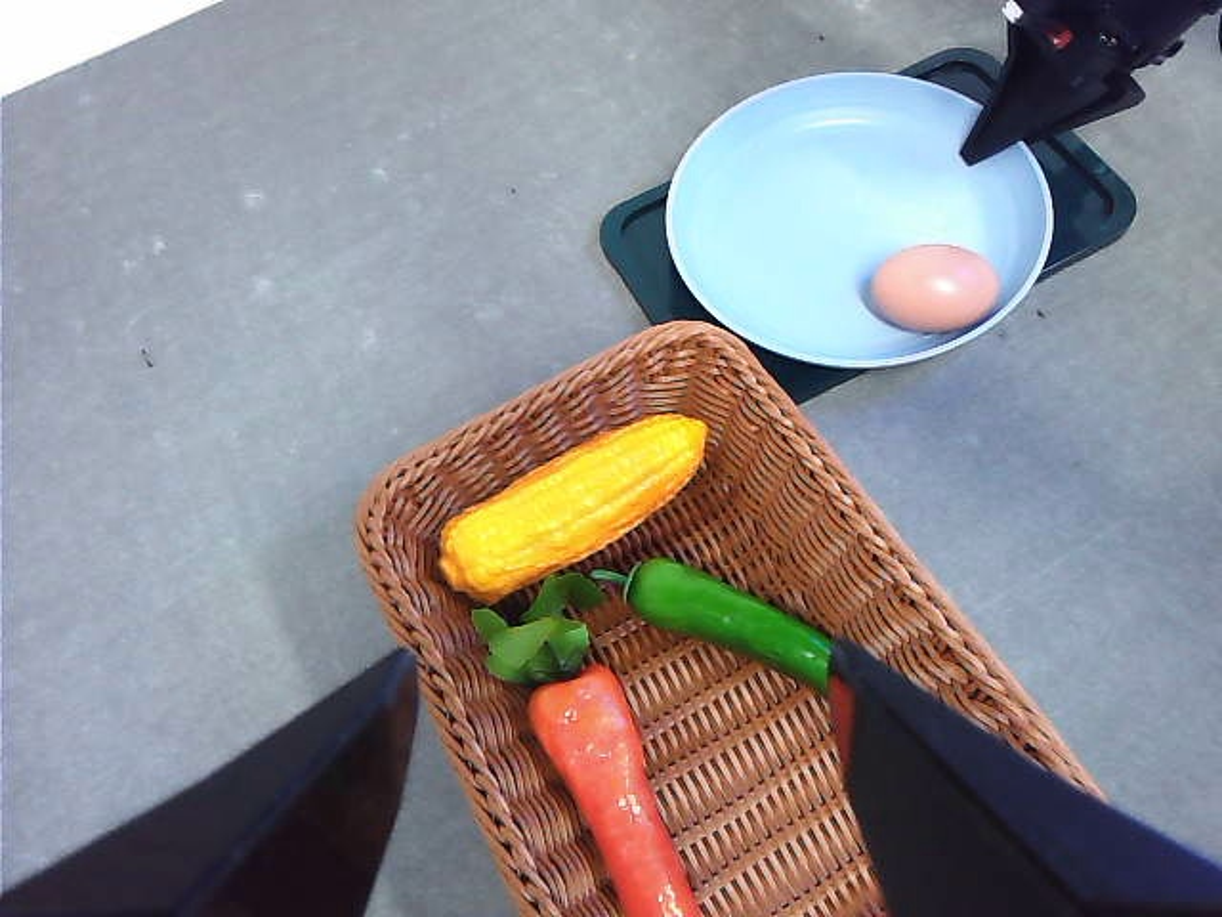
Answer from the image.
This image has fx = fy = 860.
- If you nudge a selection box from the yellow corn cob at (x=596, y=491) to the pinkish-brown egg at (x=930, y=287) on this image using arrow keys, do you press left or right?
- Right
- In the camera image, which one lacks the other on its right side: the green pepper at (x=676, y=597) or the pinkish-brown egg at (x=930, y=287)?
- The pinkish-brown egg
